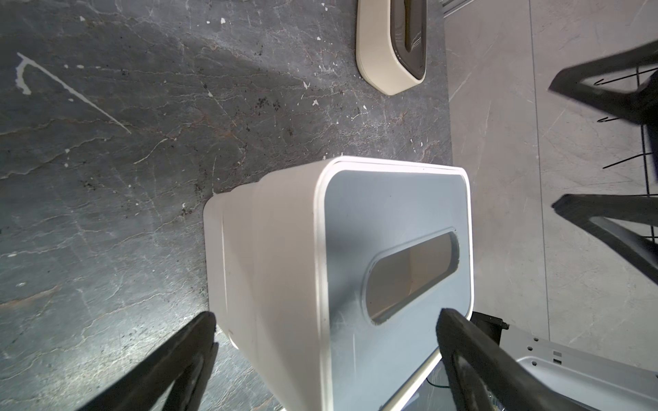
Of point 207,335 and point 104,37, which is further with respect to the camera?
point 104,37

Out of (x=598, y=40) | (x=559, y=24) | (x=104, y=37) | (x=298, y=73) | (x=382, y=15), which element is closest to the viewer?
(x=104, y=37)

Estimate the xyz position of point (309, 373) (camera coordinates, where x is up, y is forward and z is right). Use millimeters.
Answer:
(-67, 94, -7)

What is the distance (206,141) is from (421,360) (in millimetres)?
241

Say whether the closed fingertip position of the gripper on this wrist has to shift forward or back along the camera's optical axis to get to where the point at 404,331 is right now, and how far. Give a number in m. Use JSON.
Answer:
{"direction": "forward", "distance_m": 0.032}

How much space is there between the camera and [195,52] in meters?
0.22

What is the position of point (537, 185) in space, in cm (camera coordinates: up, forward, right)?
(2.6, 56.9, 51.9)

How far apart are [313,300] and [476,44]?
0.84 metres

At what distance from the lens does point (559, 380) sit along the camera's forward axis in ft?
0.99

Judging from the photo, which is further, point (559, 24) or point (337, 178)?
point (559, 24)

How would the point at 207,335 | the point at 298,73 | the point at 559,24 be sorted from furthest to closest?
the point at 559,24 → the point at 298,73 → the point at 207,335

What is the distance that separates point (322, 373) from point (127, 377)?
61 millimetres

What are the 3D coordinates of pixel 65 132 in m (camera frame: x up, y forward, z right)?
(0.043, 0.163, -0.187)

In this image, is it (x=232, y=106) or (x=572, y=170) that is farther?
(x=572, y=170)

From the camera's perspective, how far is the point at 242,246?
14.8cm

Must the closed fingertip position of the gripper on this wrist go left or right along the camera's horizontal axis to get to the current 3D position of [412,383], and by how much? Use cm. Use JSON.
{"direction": "right", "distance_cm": 4.7}

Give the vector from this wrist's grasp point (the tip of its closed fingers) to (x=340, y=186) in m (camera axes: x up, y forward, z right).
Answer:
(0.055, 0.002, 0.005)

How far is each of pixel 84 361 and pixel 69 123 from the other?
16.0cm

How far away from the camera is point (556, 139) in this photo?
54.5 cm

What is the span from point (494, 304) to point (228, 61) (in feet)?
2.69

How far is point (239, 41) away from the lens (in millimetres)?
249

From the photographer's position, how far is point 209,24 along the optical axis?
230 millimetres

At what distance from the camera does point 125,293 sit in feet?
0.59

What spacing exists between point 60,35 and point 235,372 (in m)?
0.30

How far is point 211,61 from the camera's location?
23.0cm

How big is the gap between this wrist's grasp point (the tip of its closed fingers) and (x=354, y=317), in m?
0.01

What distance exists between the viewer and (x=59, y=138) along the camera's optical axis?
0.16 meters
